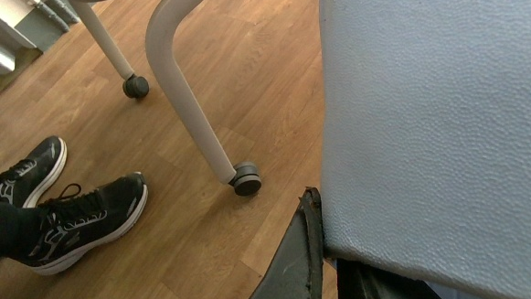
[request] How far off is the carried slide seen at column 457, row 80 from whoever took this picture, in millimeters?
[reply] 60 mm.
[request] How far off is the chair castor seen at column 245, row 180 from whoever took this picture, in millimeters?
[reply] 649 mm.
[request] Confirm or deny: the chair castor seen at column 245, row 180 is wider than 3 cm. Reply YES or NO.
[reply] YES.
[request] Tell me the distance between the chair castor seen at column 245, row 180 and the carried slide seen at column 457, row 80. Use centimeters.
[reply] 60.9 cm.
